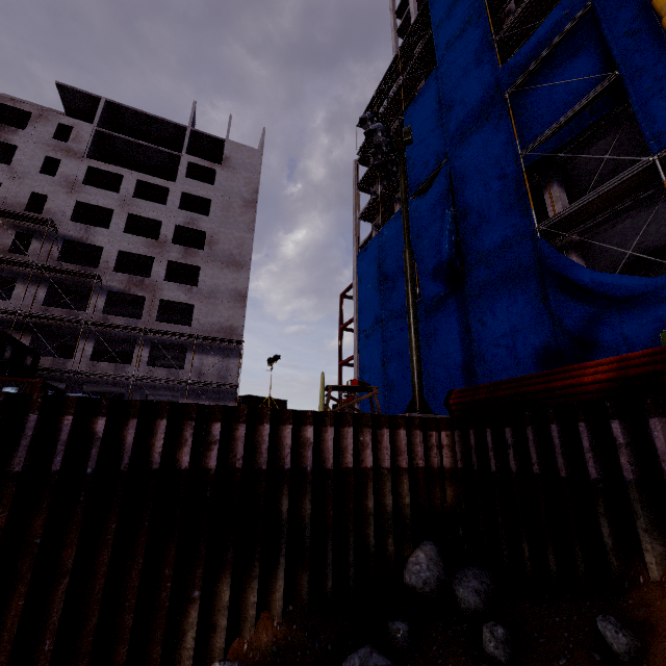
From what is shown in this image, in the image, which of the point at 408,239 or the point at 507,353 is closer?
the point at 408,239

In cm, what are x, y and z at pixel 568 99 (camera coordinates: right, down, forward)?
(987, -978, 1395)

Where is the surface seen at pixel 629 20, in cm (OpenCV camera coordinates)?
(1043, -1101, 1173)

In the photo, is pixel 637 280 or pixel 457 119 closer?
pixel 637 280

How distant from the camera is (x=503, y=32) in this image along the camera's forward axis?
17.5 meters

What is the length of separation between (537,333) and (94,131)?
41.4 meters

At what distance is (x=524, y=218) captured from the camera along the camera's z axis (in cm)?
1449

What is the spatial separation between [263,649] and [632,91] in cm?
1865

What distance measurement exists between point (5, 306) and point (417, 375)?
31510 mm

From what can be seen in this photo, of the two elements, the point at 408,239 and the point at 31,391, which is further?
the point at 31,391

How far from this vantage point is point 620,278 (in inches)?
410

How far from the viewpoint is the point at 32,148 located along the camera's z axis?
29.4m

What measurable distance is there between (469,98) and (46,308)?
3331cm

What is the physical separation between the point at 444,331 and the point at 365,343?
29.7ft

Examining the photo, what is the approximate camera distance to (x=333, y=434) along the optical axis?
302 inches

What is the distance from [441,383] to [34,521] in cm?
1638

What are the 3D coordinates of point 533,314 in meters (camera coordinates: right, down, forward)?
(8.11, -0.74, 13.48)

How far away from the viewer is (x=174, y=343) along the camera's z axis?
29234 millimetres

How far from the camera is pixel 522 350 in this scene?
1368 cm

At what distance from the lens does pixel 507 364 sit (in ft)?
46.8

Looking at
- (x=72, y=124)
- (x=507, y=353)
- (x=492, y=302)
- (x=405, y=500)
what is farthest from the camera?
(x=72, y=124)

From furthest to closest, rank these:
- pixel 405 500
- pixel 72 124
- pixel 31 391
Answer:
1. pixel 72 124
2. pixel 31 391
3. pixel 405 500

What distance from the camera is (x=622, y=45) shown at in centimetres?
1180
